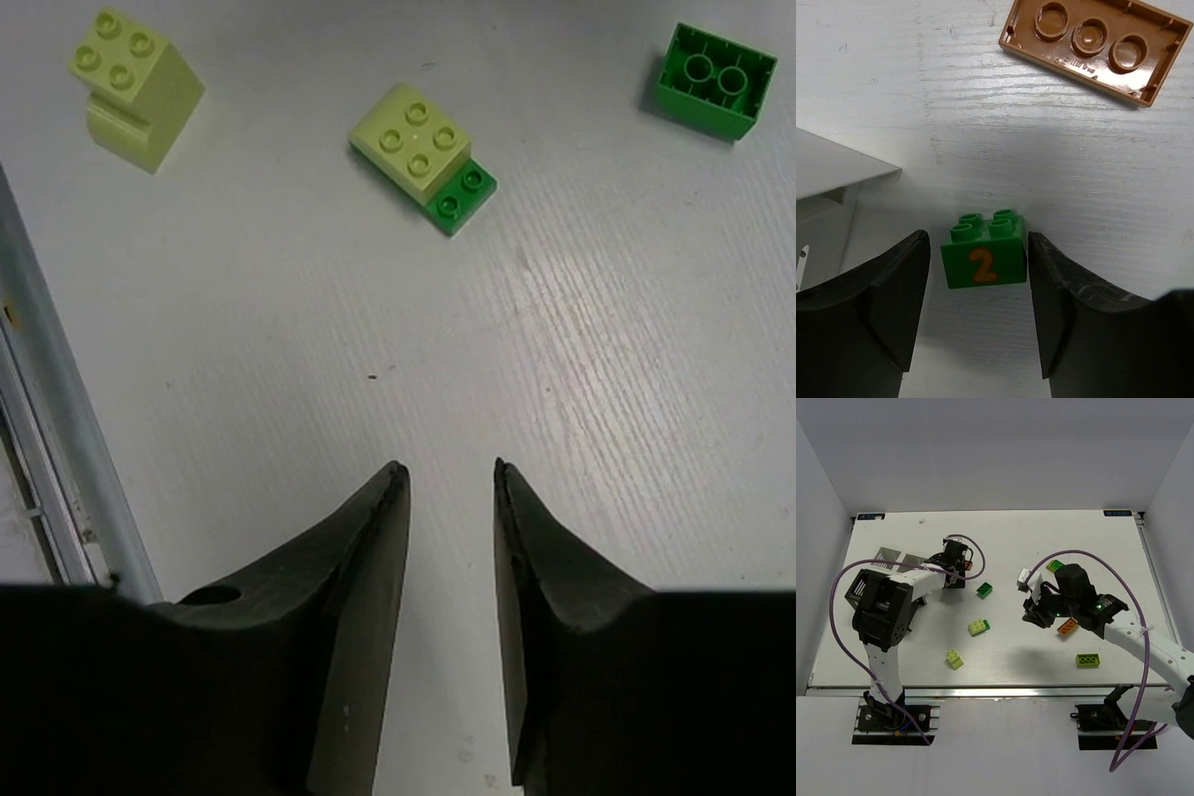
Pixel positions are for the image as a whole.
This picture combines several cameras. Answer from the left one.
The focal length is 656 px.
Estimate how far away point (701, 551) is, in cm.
29.8
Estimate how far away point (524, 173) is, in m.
0.31
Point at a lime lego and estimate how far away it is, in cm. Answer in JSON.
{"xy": [139, 87], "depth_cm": 26.7}
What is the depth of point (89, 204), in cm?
30.3
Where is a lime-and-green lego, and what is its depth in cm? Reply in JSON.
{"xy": [424, 154], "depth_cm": 27.3}
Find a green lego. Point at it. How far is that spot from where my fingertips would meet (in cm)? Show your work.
Where the fingertips would meet: pixel (449, 477), depth ≈ 14.9 cm
Green lego: pixel (711, 78), depth ≈ 29.1 cm
Ahead = object depth − fingertip depth = 29.1 − 14.9 = 14.2 cm
Right of the fingertips ≈ 11.1 cm
Down from the fingertips ≈ -16.3 cm
Total distance = √(ahead² + right² + down²) = √(14.2² + 11.1² + (-16.3)²) = 24.3 cm
